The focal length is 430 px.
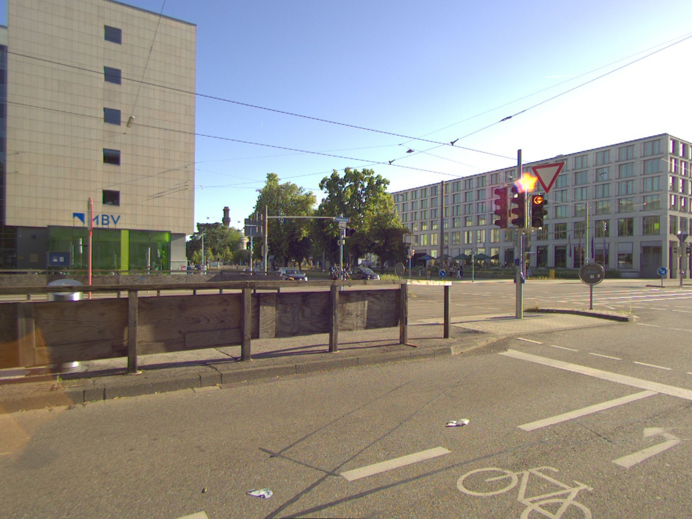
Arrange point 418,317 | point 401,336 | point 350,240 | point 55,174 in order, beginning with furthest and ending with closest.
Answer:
point 350,240, point 55,174, point 418,317, point 401,336

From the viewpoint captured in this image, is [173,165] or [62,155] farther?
[173,165]

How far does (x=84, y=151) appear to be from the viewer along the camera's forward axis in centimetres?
3371

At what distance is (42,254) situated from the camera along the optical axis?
32339mm

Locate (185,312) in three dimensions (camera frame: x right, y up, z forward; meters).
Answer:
(-2.07, -0.66, 5.37)

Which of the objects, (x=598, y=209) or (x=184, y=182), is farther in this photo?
(x=598, y=209)

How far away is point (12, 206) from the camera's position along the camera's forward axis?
31.0 metres

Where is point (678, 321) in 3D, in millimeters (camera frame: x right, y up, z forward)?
(8687, -1566, 11666)

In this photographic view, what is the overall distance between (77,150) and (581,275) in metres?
36.3

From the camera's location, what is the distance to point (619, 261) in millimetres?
77962

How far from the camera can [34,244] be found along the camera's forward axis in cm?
3209

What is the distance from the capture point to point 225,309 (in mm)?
5631

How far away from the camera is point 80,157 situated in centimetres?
3356

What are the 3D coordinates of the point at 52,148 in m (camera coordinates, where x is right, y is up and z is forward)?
(-23.29, 8.42, 32.52)

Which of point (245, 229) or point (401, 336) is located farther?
point (245, 229)

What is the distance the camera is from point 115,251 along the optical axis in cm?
3560

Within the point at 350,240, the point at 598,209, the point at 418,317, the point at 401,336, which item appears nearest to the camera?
the point at 401,336

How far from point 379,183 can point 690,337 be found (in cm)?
5955

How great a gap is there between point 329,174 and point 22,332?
62.4 meters

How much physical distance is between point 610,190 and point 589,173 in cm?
529

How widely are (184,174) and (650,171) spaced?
75014 mm

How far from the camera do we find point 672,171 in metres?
74.7

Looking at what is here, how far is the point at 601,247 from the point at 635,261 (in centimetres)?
695
